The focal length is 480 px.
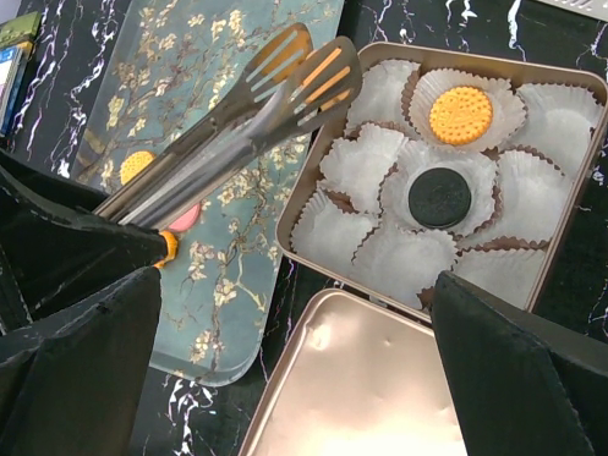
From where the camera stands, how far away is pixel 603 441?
6.6cm

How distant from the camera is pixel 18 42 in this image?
712 mm

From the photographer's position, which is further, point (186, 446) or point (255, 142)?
point (186, 446)

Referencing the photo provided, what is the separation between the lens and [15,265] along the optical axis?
0.609 feet

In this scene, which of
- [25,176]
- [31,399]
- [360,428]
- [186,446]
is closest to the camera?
[31,399]

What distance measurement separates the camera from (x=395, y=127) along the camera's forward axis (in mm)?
382

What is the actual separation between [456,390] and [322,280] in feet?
0.90

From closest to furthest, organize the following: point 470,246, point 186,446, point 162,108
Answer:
point 470,246
point 186,446
point 162,108

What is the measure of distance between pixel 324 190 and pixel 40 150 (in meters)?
0.45

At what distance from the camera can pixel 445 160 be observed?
369 millimetres

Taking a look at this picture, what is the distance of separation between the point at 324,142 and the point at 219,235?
5.46 inches

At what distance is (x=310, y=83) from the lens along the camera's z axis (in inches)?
9.63

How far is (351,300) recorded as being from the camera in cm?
38.2

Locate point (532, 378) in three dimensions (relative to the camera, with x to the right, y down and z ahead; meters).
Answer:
(0.041, 0.027, 0.086)

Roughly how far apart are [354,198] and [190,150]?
140 millimetres

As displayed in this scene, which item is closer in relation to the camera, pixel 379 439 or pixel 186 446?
pixel 379 439

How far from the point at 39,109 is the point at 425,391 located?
2.037ft

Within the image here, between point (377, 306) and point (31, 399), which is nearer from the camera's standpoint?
point (31, 399)

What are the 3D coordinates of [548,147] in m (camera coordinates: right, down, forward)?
(0.167, -0.055, 0.326)

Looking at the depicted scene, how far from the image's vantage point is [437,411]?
1.096 ft

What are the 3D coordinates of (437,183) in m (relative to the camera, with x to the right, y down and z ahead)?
(0.101, -0.033, 0.364)

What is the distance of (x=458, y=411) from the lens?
0.13 m

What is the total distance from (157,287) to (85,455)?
57 mm
